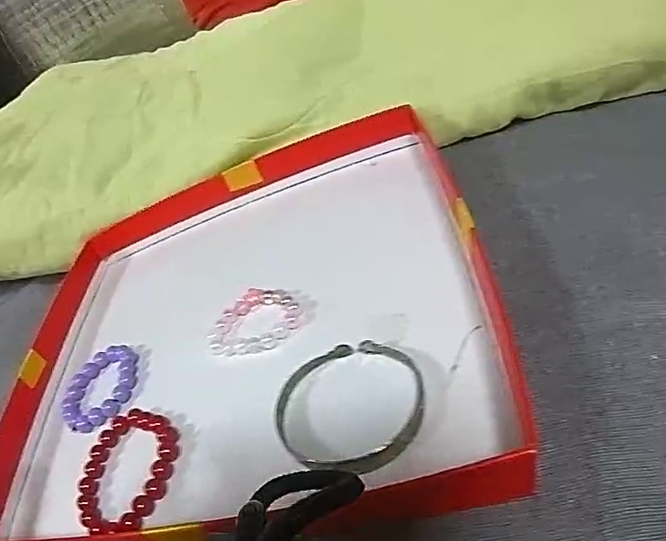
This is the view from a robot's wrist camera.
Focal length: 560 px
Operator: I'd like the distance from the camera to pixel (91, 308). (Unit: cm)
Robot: Close to 37.2 cm.
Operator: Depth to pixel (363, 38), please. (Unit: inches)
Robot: About 16.4 in from the camera.
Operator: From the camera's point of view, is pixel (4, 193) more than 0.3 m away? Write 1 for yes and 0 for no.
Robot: 1
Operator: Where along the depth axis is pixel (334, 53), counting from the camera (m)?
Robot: Approximately 0.411 m.
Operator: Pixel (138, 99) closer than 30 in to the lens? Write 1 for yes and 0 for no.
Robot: 1
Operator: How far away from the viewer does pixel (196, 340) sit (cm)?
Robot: Somewhere near 29.0 cm.
